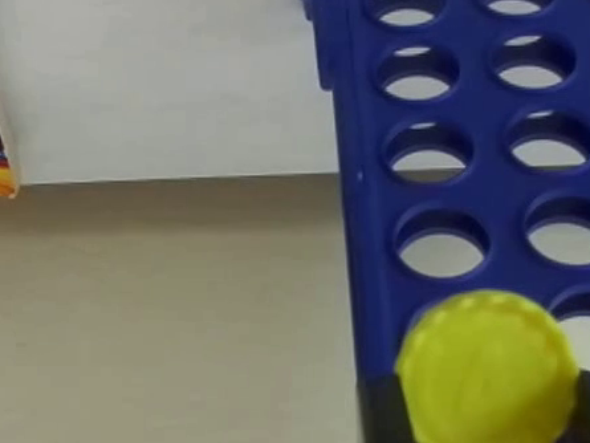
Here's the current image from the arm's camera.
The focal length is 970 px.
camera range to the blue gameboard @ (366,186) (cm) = 27.4
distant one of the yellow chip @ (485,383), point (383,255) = point (383,255)
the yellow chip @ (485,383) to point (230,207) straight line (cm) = 37.0
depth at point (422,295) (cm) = 24.9
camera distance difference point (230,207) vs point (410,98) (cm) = 22.6
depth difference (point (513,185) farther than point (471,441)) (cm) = 10.2
